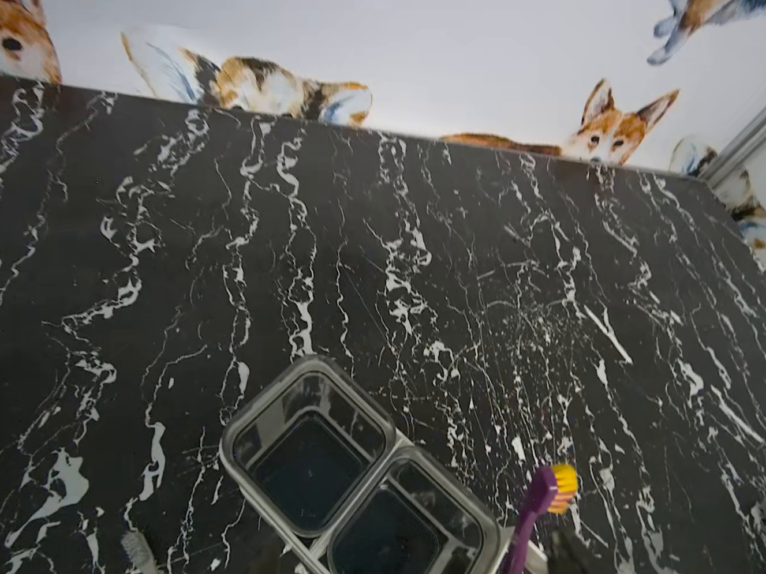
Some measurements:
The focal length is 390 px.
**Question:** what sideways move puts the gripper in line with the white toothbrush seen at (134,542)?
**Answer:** 18.1 cm left

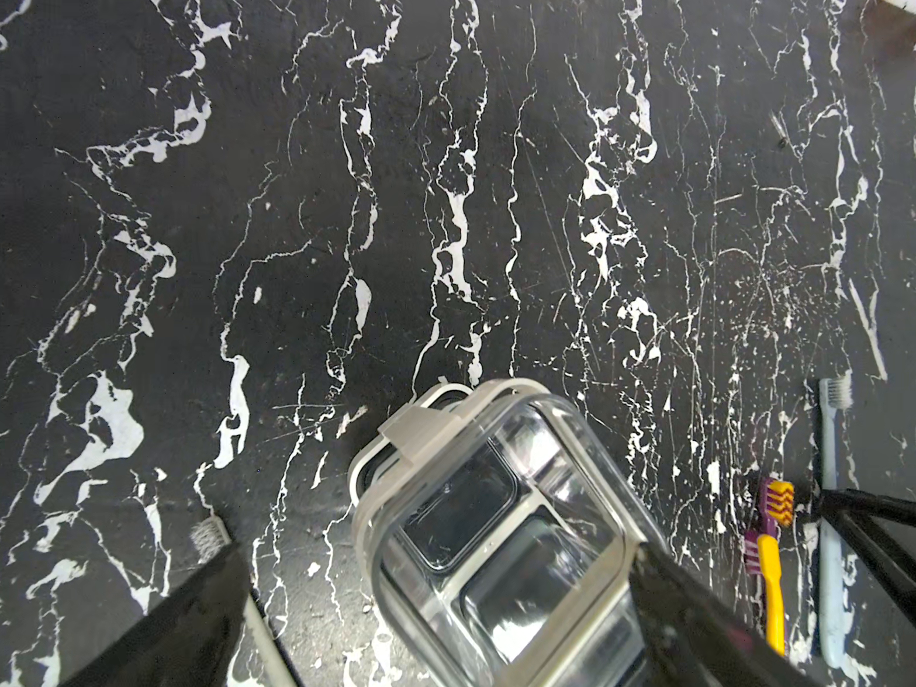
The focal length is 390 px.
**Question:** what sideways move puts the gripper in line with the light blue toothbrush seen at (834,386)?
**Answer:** 29.6 cm right

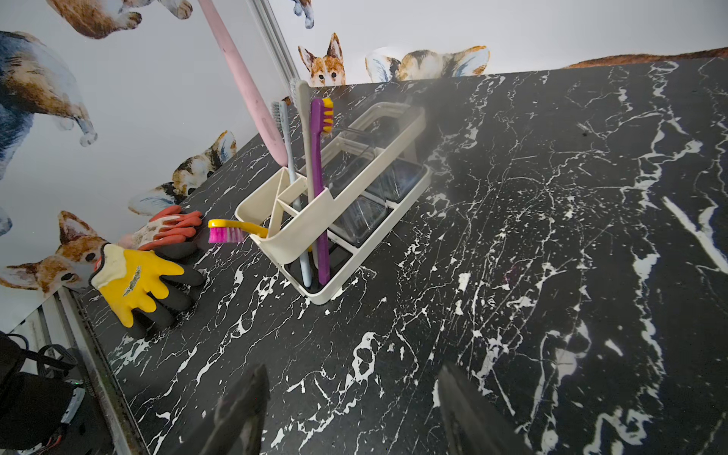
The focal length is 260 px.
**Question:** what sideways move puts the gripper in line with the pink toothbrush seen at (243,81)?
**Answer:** 8.2 cm left

